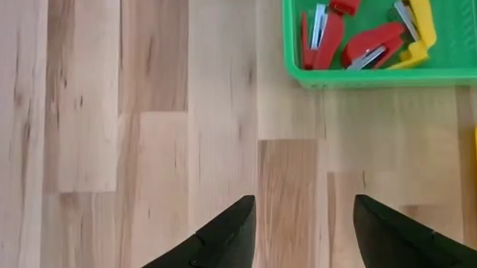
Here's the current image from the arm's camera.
(1) In the wrist camera's image, what's the vertical gap between the yellow stapler at x=420, y=26 and the gripper's pointing direction in cm? Answer in a sentence.
Solution: Moving 6.8 centimeters up aligns it.
(2) Please say if the yellow stapler at x=420, y=26 is on the left or right of the tool. Answer in a sentence.
Solution: For the yellow stapler at x=420, y=26, it's right.
